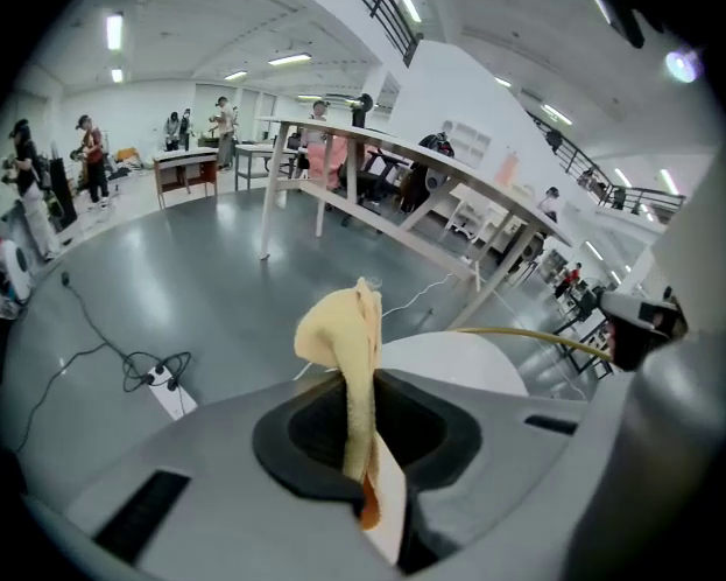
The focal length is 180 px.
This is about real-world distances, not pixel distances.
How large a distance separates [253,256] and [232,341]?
55.3cm

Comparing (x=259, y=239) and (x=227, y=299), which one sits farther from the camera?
(x=259, y=239)

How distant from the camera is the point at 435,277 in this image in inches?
56.69

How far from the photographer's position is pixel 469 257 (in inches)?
85.54

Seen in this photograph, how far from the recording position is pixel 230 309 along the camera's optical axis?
0.664 meters

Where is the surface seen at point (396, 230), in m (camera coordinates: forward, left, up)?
(0.717, -0.144, 0.256)

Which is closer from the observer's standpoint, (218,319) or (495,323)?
(218,319)

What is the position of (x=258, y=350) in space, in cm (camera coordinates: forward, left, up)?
(59.8, 40.1, -23.2)

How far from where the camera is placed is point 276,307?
29.88 inches

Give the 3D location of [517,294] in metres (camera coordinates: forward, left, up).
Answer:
(2.027, -2.207, -0.070)

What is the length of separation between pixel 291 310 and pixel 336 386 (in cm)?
76.2

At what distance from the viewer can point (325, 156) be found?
85.8cm

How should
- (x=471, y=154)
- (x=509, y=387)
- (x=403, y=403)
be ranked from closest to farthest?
(x=403, y=403)
(x=509, y=387)
(x=471, y=154)

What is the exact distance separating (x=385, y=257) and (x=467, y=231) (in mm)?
2602

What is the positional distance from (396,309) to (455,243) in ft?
6.689

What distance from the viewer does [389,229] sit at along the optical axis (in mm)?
730

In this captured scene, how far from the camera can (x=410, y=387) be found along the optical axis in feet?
0.257

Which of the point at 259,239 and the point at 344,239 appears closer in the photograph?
the point at 259,239

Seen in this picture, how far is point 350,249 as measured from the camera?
1.309 meters

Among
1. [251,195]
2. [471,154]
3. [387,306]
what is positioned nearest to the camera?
[387,306]

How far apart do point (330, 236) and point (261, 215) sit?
0.628 meters

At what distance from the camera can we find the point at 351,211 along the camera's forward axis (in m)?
0.781

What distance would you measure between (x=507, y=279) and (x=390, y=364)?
9.883 ft
